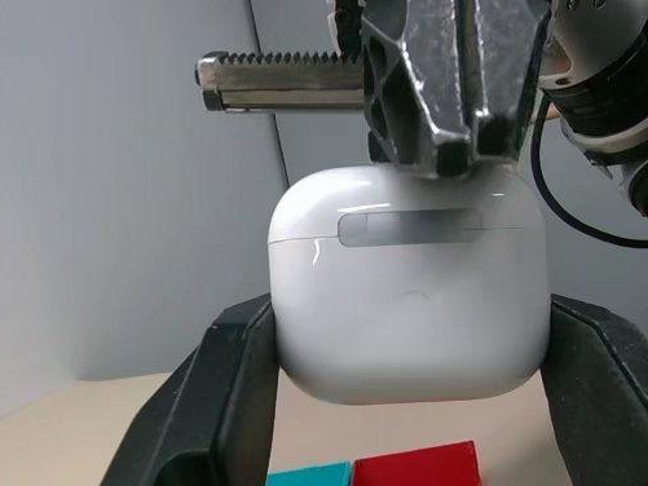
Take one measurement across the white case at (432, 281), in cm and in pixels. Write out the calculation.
Physical size ≈ 4.7 cm
Opposite edges: (272, 289), (546, 276)
Apparent size = sqrt((546 - 272)^2 + (289 - 276)^2) = 274 px
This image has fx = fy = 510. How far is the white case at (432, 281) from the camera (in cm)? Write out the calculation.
Depth = focal length * physical size / apparent size = 510 * 4.7 / 274 = 8.7 cm
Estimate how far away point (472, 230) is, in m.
0.085
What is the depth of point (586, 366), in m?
0.077
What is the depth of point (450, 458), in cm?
31.0
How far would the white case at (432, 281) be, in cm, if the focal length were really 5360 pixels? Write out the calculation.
Depth = focal length * physical size / apparent size = 5360 * 4.7 / 274 = 91.9 cm
